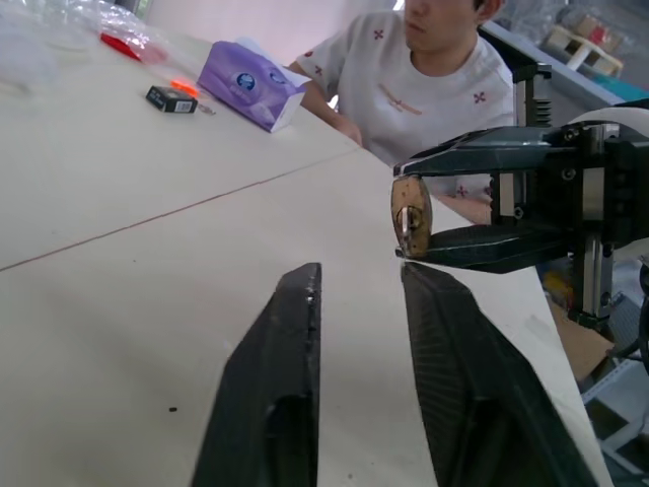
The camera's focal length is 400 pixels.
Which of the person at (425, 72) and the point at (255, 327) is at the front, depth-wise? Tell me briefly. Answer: The point at (255, 327) is closer.
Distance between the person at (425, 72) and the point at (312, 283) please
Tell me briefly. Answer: It's about 88.1 centimeters.
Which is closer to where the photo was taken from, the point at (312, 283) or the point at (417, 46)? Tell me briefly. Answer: Looks like the point at (312, 283).
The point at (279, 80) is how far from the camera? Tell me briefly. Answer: About 51.2 centimeters.
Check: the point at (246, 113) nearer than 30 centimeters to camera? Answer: No
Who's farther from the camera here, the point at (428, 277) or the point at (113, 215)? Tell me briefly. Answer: The point at (113, 215), by depth.
